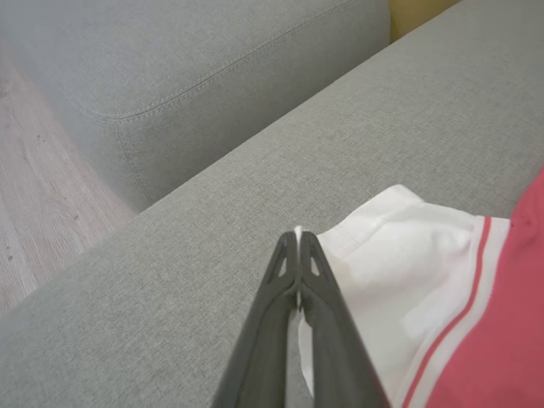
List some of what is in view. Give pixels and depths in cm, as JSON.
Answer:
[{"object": "white sleeve", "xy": [405, 255], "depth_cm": 14.0}]

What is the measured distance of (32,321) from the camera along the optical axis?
191mm

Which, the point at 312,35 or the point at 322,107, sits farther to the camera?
the point at 312,35

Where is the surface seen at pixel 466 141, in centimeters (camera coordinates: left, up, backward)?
(-14.8, 4.8, -19.8)

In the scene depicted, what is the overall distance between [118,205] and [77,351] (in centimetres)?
57.1

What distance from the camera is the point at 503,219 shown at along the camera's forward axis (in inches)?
5.75

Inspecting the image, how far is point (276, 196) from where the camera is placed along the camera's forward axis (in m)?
0.202

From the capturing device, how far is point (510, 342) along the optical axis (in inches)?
4.94

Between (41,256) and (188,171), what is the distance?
49.3 centimetres

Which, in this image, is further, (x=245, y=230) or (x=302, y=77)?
(x=302, y=77)

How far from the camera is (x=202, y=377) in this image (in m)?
0.143

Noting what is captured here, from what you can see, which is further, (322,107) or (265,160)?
(322,107)

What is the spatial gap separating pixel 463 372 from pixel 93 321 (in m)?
0.212

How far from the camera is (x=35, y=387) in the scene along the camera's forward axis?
0.158 metres

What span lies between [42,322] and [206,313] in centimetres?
11.7

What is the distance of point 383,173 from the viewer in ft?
0.639

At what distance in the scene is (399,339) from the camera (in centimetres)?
12.6

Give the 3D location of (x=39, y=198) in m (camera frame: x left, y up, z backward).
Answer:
(0.573, 0.014, -0.718)
